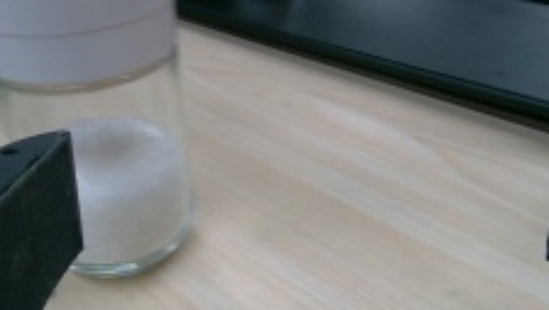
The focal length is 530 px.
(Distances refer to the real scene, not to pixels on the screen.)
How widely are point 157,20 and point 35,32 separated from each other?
0.111 feet

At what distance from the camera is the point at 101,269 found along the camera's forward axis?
187mm

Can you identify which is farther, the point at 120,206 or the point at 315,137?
the point at 315,137

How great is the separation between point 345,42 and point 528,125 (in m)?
0.13

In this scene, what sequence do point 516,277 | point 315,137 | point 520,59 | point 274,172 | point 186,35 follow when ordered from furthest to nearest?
point 186,35 → point 520,59 → point 315,137 → point 274,172 → point 516,277

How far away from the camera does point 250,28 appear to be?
386 millimetres

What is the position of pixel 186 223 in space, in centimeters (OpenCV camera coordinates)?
(-3.3, 2.5, 20.2)

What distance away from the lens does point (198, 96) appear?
0.32 m

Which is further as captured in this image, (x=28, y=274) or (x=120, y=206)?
(x=120, y=206)

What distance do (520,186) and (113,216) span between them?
0.18 meters

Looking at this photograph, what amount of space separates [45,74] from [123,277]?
8.6cm

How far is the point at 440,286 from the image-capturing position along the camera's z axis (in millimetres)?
194

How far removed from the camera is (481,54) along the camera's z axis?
1.116 ft

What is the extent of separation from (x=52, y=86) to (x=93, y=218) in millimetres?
49

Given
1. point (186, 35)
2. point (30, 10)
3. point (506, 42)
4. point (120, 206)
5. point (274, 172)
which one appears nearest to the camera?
point (30, 10)

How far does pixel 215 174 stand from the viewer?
25.1 cm

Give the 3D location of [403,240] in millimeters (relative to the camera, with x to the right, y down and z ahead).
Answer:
(51, 33, 214)

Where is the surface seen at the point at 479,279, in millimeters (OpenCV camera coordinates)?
(74, 45, 197)

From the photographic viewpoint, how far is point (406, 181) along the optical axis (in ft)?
0.81

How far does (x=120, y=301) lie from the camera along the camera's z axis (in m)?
0.19

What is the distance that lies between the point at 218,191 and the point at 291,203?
1.32 inches

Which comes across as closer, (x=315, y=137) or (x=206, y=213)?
(x=206, y=213)

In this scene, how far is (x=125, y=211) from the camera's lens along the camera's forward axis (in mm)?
176
